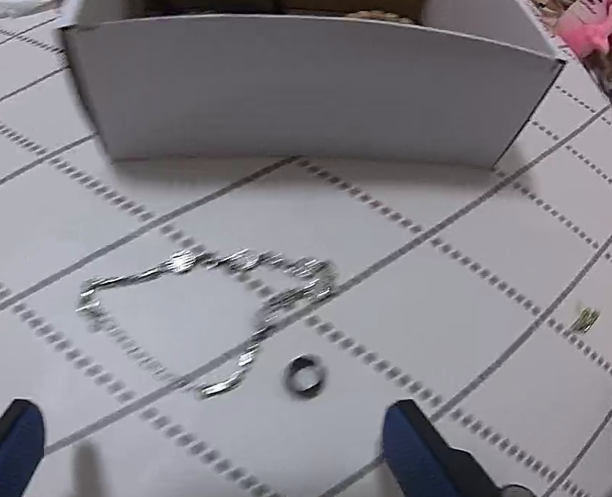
Camera-to-open white box at 312,94 range?
a. 0.16 metres b. 0.34 metres
a. 0.16 metres
Judging from the image, how far is the spot at 537,266 from the open white box at 312,94?
a. 0.08 metres b. 0.12 metres
b. 0.12 metres
Which one is closer to the lens, the spot at 447,429 or the spot at 55,84, in this image?
a. the spot at 447,429 b. the spot at 55,84
a. the spot at 447,429
Which one is deeper in the image, the spot at 519,442 or the spot at 39,132?
a. the spot at 39,132 b. the spot at 519,442
a. the spot at 39,132
Next, the distance between the spot at 592,246 and the spot at 39,132.
a. 0.77 metres b. 0.55 metres c. 0.27 metres d. 0.39 metres
c. 0.27 metres
Tell me if the spot at 592,246 is beyond 0.38 metres from the camera.
a. No b. Yes
a. No
camera to the spot at 537,266 distance pls
a. 0.08 metres b. 0.18 metres
b. 0.18 metres
